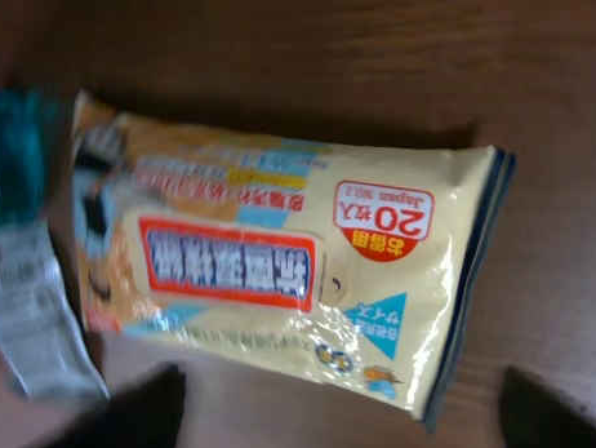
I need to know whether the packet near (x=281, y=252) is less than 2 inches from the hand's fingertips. No.
